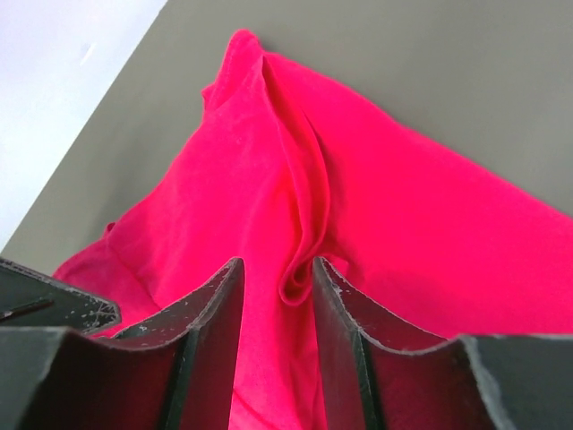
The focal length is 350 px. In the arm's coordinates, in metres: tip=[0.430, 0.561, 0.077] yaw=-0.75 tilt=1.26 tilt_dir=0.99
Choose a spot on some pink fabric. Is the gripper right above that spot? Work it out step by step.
Pink fabric: at (295, 172)
Spot straight below the gripper: (305, 276)
Offset right in the image ~ -0.002 m
Offset up in the image ~ 0.055 m
Image right, in the arm's axes = (cos(yaw), sin(yaw)) = (cos(-0.75), sin(-0.75)) = (0.732, -0.682)
Image up, in the arm's axes = (-sin(yaw), cos(yaw)) = (0.682, 0.732)
Move = offset right * image right + offset up * image up = -0.002 * (0.732, -0.682) + 0.055 * (0.682, 0.732) = (0.036, 0.042) m
Goal = tip + move = (0.430, 0.561) + (0.036, 0.042) = (0.466, 0.603) m
Distance to move = sqrt(0.036**2 + 0.042**2) = 0.055 m
Lined up (within 0.02 m)? 0.055 >= 0.02, so no
